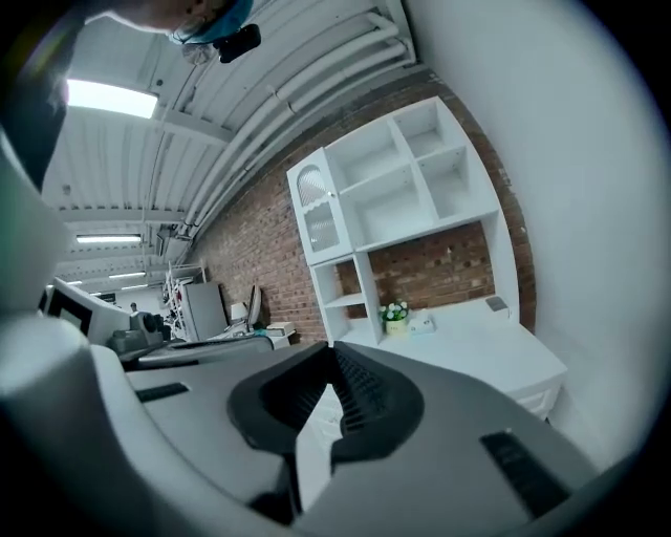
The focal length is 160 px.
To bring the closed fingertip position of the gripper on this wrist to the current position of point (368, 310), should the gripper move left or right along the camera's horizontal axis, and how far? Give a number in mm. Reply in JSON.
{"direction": "right", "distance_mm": 176}

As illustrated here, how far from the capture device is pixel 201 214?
1851 mm

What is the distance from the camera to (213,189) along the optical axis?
5.170 ft

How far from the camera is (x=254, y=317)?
145.1 cm

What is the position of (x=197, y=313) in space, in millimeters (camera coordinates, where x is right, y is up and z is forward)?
(-1895, -660, 1728)

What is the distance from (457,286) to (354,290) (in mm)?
681

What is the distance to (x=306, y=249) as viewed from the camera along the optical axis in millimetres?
912

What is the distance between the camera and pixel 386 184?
2.575ft

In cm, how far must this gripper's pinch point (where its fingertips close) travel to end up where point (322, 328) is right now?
129.7

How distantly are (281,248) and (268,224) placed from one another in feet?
0.991

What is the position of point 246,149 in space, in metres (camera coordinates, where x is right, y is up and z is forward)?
(-0.844, 1.107, 1.199)

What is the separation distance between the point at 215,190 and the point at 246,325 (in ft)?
5.355

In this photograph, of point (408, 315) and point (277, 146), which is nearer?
point (408, 315)

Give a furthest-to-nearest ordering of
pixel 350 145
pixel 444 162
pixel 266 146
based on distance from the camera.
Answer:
pixel 266 146, pixel 350 145, pixel 444 162

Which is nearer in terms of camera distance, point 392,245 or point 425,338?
point 425,338

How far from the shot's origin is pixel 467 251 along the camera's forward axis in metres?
0.775

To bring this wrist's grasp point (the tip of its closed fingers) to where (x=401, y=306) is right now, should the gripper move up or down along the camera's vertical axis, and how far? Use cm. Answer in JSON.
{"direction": "down", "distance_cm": 17.5}

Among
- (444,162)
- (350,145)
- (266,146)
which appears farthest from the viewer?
(266,146)

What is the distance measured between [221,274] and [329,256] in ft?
7.063

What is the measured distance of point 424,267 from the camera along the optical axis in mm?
906

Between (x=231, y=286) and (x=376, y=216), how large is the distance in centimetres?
212.5

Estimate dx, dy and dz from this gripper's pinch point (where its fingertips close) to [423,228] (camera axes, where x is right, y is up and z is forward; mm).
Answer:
(388, 214, 521)

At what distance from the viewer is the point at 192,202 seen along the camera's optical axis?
193.8 cm

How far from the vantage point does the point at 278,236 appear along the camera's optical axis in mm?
1458

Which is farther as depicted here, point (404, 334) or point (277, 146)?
point (277, 146)

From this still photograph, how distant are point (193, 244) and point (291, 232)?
3.082 metres

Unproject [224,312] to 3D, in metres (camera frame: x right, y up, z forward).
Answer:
(-1.773, -0.753, 2.193)
